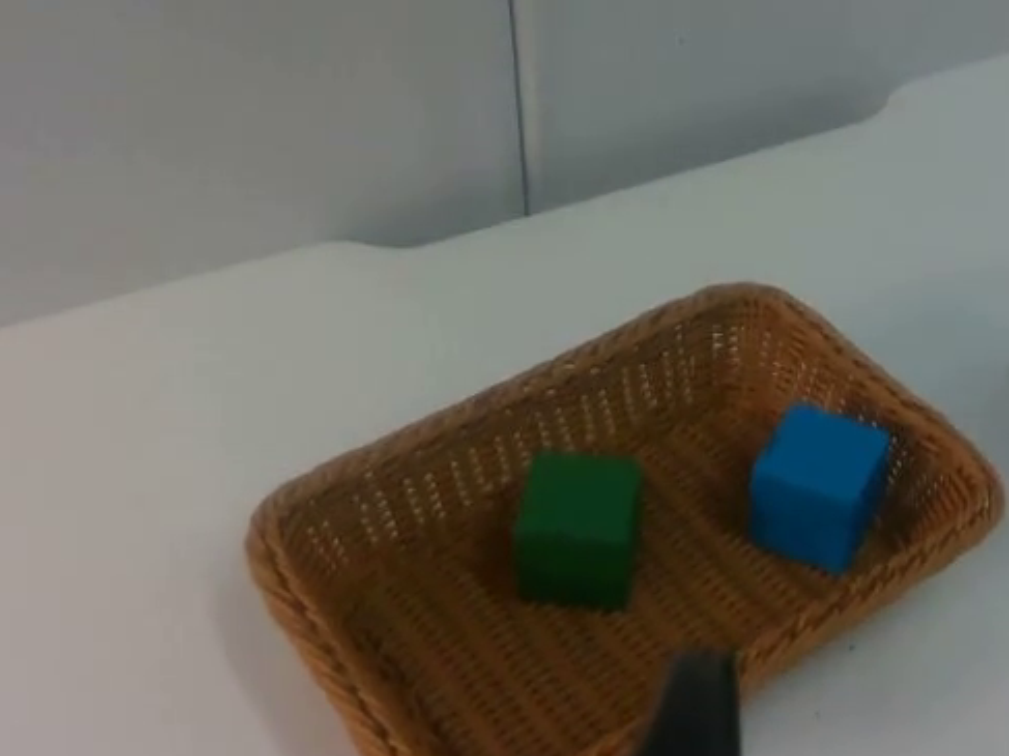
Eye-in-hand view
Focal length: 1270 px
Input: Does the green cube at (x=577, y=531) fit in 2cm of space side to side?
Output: no
